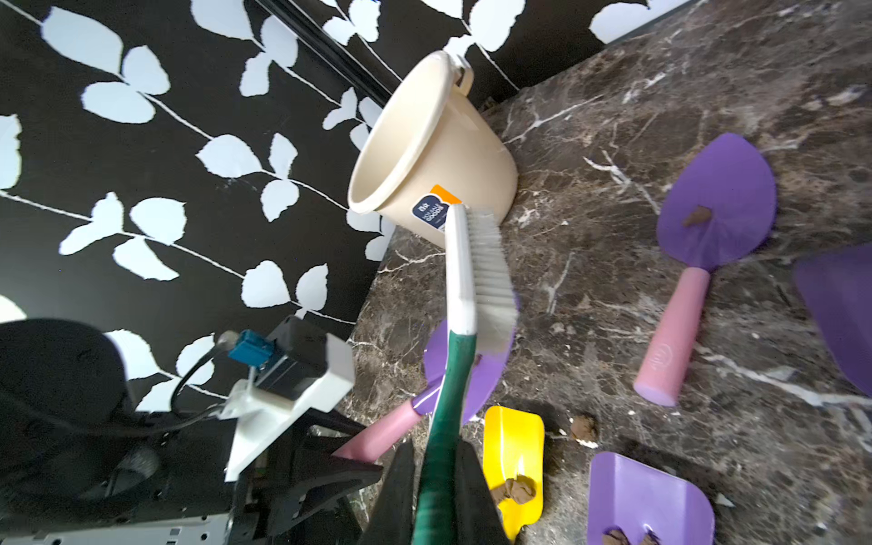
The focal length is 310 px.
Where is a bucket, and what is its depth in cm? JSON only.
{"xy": [434, 160], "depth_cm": 35.0}
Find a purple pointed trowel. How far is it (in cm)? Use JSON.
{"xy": [715, 220], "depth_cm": 24.6}
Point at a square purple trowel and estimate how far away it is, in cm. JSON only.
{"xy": [640, 500], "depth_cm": 21.0}
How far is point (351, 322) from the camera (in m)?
0.768
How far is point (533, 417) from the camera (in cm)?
28.2
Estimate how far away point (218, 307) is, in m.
0.613
